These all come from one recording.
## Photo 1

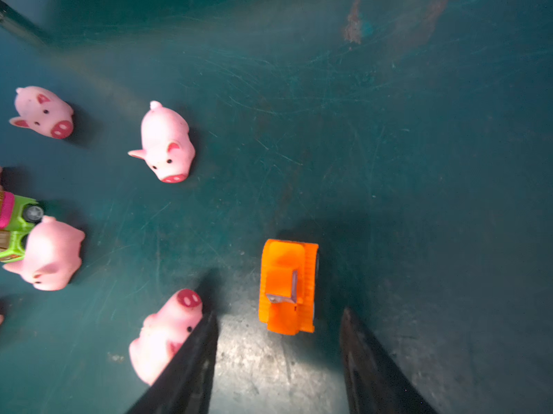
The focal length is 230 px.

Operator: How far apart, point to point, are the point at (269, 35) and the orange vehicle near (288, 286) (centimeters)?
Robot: 16.1
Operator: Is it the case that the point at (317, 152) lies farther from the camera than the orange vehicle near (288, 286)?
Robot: yes
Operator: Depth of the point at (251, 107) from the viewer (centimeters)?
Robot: 16.0
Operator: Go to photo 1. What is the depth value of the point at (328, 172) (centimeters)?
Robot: 14.2
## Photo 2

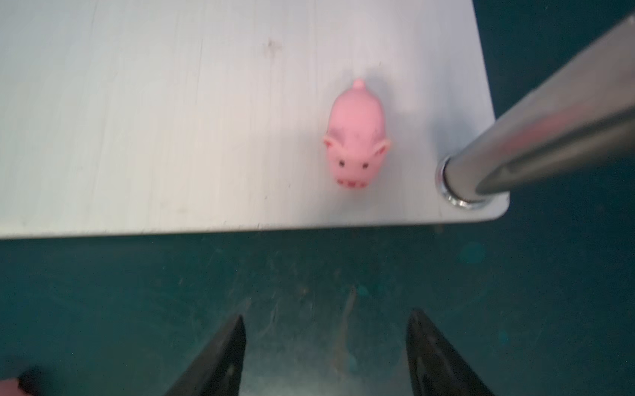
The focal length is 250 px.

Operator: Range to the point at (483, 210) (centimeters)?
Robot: 13.1
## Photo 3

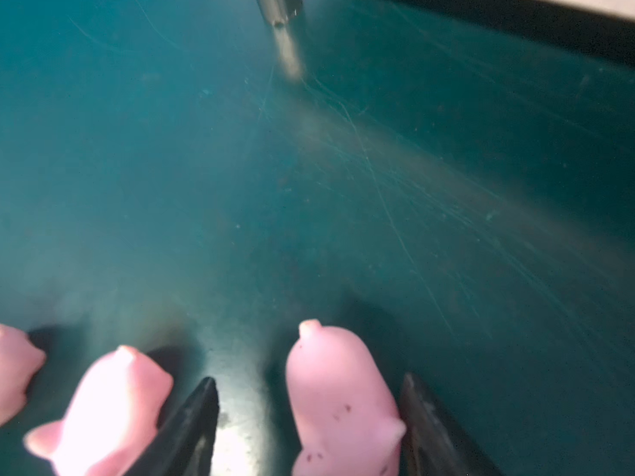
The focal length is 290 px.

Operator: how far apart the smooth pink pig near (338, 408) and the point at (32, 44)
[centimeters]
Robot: 30.4
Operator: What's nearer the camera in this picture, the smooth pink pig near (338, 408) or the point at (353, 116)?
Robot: smooth pink pig near (338, 408)
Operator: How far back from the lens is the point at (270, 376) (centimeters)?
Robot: 11.7
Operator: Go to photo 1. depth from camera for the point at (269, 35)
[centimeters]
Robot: 16.3
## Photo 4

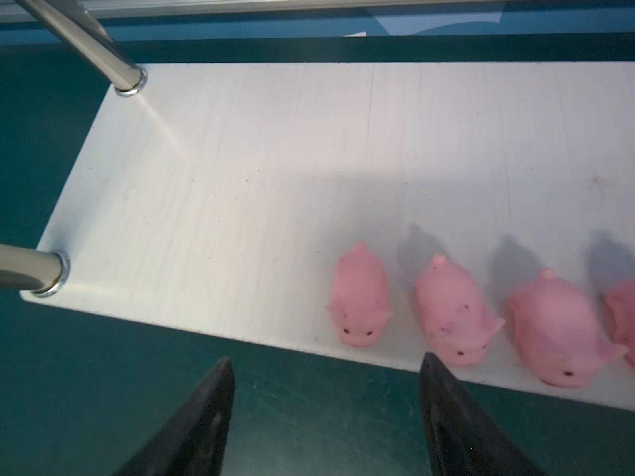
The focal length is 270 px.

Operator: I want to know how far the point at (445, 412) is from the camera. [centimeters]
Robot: 8.3
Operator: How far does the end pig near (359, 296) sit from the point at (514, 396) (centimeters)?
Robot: 14.8
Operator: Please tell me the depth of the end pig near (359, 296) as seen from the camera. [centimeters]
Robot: 13.6
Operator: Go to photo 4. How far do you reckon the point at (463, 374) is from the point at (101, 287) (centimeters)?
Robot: 22.9
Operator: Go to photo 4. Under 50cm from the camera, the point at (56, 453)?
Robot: yes
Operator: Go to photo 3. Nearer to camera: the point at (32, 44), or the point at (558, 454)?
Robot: point at (558, 454)
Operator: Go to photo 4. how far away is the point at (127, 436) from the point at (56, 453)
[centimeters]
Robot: 6.0
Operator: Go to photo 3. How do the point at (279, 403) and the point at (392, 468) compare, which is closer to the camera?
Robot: point at (392, 468)
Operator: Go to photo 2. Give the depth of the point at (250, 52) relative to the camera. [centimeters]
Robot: 15.8
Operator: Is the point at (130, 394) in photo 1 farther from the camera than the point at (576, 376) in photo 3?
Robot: yes
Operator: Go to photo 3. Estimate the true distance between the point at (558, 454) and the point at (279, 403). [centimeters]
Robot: 9.1
